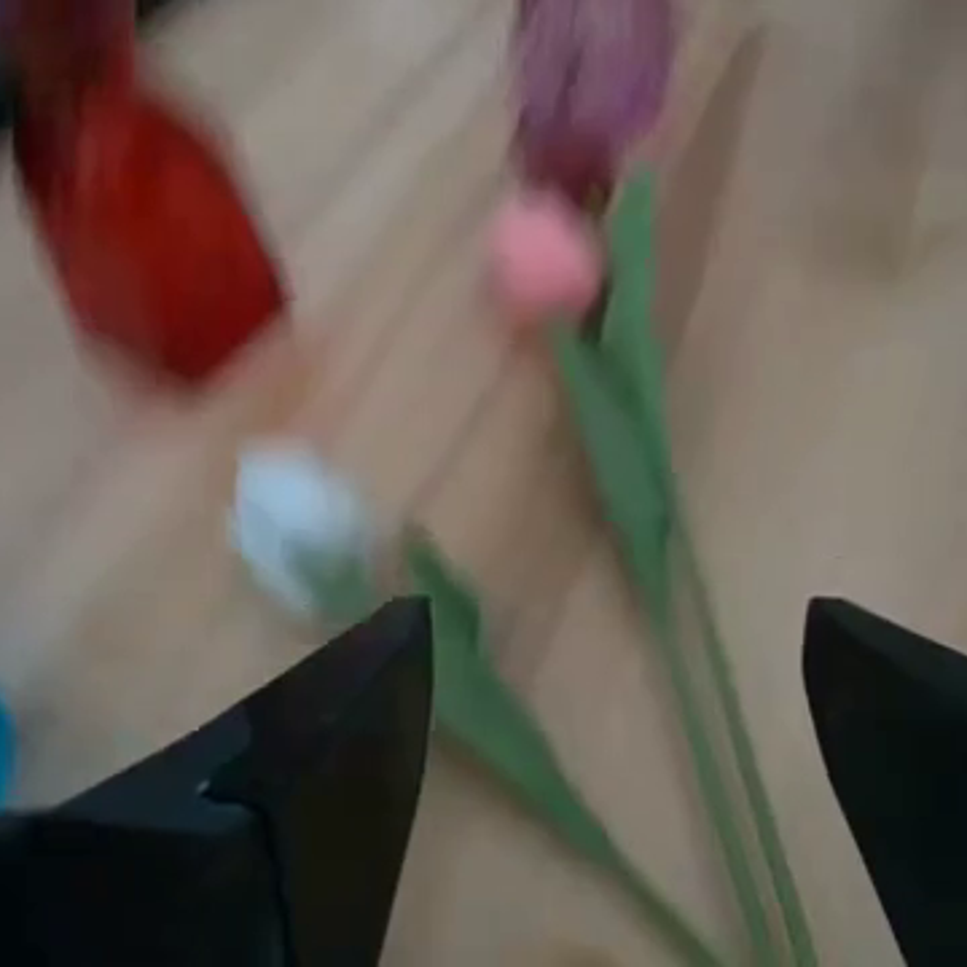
(1) Give me the depth of the green stems at (624, 511). In centimetres, please.
Solution: 25.5
(2) Is the green stems at (624, 511) within 5 cm of the gripper's line of approach? Yes or no?
Solution: yes
